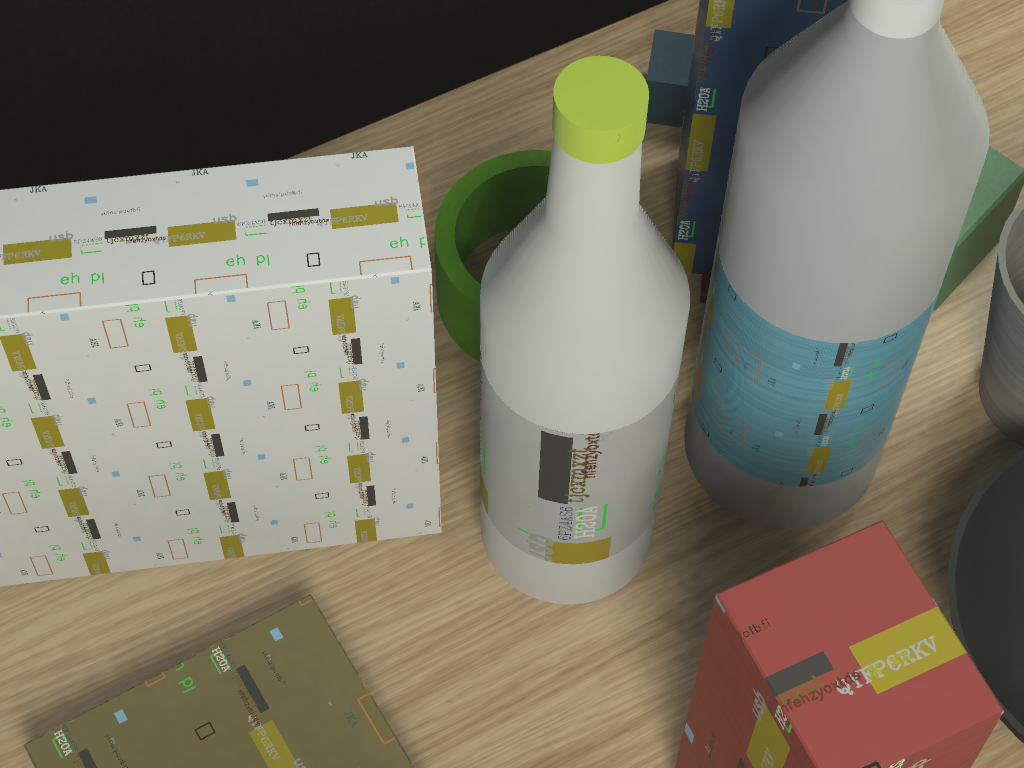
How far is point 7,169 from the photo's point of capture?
4.485ft

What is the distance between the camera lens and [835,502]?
887 mm

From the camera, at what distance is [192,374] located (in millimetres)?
755

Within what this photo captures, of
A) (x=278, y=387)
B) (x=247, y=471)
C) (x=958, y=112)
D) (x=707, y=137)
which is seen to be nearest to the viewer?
(x=958, y=112)

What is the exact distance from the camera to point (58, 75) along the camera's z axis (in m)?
1.319

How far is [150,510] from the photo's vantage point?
2.757 ft

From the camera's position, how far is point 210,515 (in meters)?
0.851

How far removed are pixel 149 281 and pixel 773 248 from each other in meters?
0.222

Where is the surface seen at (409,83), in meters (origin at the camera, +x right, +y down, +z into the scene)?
(-0.076, -0.223, 1.513)

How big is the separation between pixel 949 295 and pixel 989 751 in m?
0.225

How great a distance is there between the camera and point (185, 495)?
83.4 centimetres

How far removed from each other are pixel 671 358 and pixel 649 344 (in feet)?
0.066

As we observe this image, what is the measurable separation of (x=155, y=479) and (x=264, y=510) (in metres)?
0.055

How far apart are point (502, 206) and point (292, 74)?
0.517 metres

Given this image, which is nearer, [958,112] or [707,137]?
[958,112]

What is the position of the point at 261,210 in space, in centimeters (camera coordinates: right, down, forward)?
(-9.0, -6.2, 73.0)

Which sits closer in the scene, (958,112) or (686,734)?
(958,112)

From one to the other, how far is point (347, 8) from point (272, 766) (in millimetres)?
728

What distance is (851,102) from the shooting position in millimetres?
679

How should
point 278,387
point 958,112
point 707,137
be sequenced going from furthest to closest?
point 707,137, point 278,387, point 958,112

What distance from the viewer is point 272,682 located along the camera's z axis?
828 mm

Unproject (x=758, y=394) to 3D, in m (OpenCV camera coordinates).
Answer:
(0.098, 0.004, 0.814)
